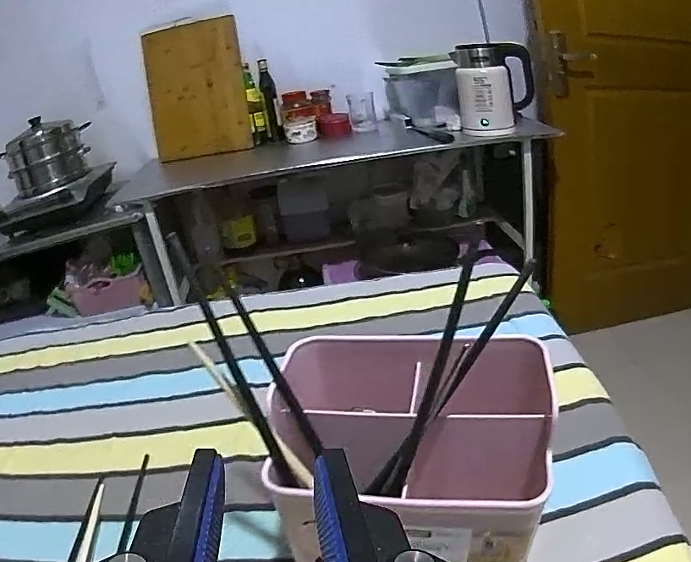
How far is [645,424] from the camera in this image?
1.266m

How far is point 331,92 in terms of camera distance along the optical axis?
5.274ft

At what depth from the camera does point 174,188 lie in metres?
1.240

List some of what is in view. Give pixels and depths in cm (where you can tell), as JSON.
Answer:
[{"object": "black chopstick", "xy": [134, 504]}, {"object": "wooden chopstick", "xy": [91, 521], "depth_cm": 35.3}, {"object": "pink divided utensil holder", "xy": [480, 445], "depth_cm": 26.2}]

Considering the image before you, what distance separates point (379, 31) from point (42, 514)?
1597 millimetres

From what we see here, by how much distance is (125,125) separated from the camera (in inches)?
61.65

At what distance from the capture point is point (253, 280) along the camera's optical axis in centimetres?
174.2

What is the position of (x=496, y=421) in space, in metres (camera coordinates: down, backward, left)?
(0.070, -0.254, -0.080)

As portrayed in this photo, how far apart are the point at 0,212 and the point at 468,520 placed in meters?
1.430

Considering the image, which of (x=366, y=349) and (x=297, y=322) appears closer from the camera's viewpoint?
(x=366, y=349)

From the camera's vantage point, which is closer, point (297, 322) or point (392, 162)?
point (297, 322)

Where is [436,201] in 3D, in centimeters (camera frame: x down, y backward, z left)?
(-24.8, -160.7, -28.9)

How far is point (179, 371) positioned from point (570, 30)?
1.364 meters

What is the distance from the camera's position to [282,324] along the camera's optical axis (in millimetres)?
604

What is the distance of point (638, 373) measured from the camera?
145.8 cm

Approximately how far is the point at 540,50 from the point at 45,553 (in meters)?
1.524

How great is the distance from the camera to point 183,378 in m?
0.524
